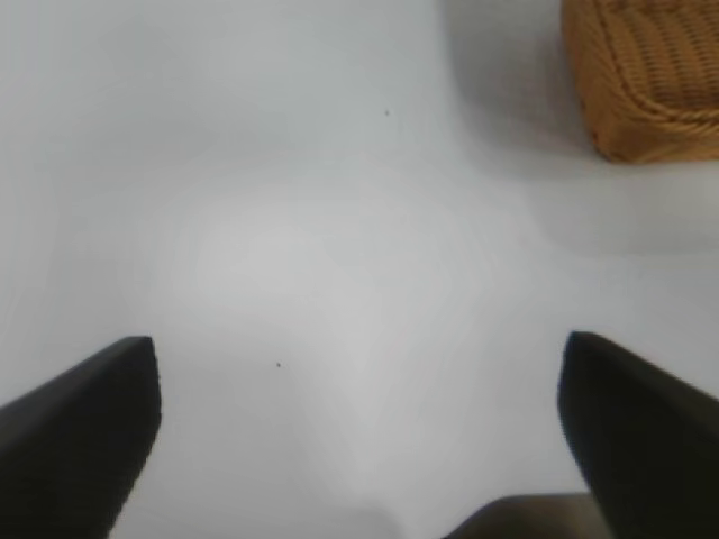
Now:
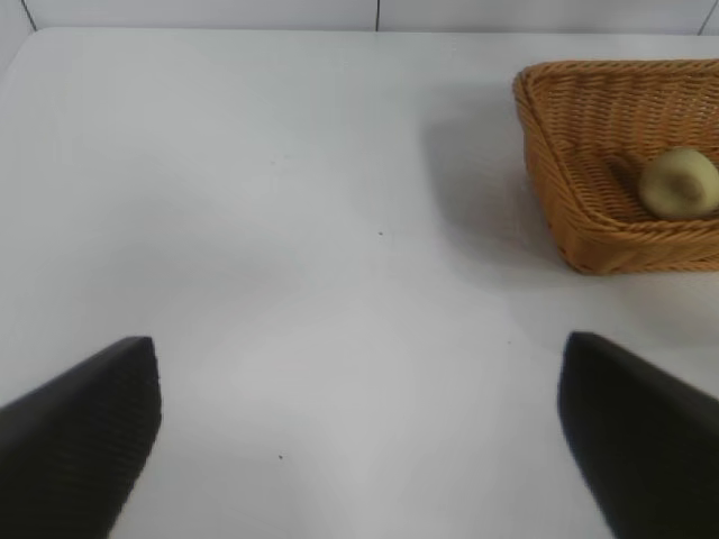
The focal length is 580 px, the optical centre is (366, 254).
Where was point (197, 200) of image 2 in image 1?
[172, 65]
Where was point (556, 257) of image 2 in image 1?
[585, 141]
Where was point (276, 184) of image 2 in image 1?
[265, 46]
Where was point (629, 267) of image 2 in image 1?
[668, 157]
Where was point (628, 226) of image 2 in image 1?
[680, 115]
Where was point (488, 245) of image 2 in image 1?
[508, 126]
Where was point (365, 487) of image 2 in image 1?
[364, 396]
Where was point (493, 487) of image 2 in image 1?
[498, 397]
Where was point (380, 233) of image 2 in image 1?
[385, 109]
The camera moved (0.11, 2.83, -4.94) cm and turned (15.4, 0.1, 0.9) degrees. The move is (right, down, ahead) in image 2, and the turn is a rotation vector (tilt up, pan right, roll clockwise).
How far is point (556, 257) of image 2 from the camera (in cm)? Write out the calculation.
Same point in image 1: (585, 141)
Lens distortion: small
Without the rotation = (585, 141) rotated by (-15.4, -0.1, -0.9) degrees = (580, 295)
Disparity in y = 295 − 257 = 38 px
Pixels from centre = 295 − 254 = 41 px
Depth = (focal length × move down − pixels from centre × move ahead) / disparity = (580 × 2.83 − 41 × (-4.94)) / 38 = (1641.4 − (-202.54)) / 38 = 1843.94 / 38 = 48.5 cm
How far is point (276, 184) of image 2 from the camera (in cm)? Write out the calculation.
Same point in image 1: (265, 46)
Lens distortion: small
Without the rotation = (265, 46) rotated by (-15.4, -0.1, -0.9) degrees = (268, 212)
Disparity in y = 212 − 184 = 28 px
Pixels from centre = 212 − 254 = -42 px
Depth = (focal length × move down − pixels from centre × move ahead) / disparity = (580 × 2.83 − (-42) × (-4.94)) / 28 = (1641.4 − 207.48) / 28 = 1433.92 / 28 = 51.2 cm
